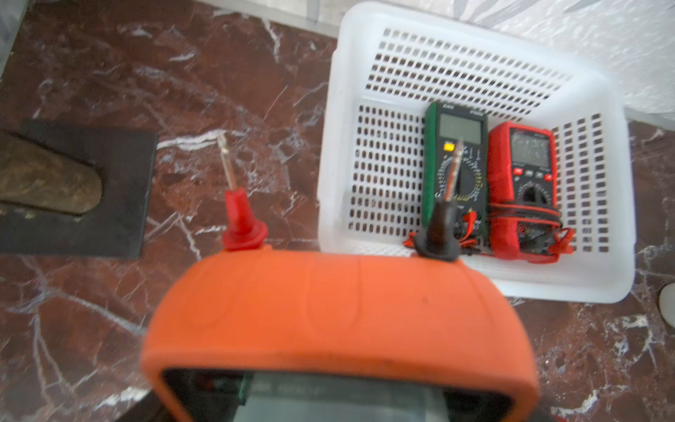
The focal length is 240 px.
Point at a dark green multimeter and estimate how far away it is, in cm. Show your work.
Pixel: (453, 122)
Edge pixels: (424, 168), (486, 170)
Size in the image = √((486 - 424)² + (170 - 168)²) = 62 px
Physical size ≈ 8.5 cm
Distance = focal length · physical size / size in the image = 240 · 8.5 / 62 = 32.9 cm
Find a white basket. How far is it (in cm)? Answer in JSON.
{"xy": [409, 57], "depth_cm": 28.6}
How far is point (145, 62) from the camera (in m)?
0.305
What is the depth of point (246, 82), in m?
0.323
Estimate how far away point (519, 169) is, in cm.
30.5
